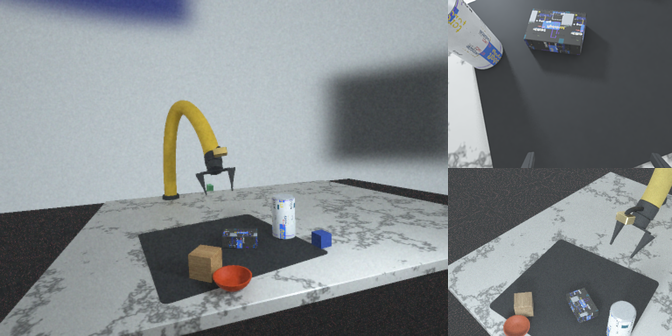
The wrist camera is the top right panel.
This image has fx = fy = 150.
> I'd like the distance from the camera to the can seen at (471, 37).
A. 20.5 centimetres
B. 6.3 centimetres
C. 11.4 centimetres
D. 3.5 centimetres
A. 20.5 centimetres
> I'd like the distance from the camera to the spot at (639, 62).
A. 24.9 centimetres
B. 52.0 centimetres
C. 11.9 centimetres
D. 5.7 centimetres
A. 24.9 centimetres
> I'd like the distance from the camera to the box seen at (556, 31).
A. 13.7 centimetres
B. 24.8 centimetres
B. 24.8 centimetres
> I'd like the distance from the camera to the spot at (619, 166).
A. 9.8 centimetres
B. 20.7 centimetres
B. 20.7 centimetres
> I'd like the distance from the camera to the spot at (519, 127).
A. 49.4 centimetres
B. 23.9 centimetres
B. 23.9 centimetres
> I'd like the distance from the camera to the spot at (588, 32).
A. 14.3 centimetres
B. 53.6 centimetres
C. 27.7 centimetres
C. 27.7 centimetres
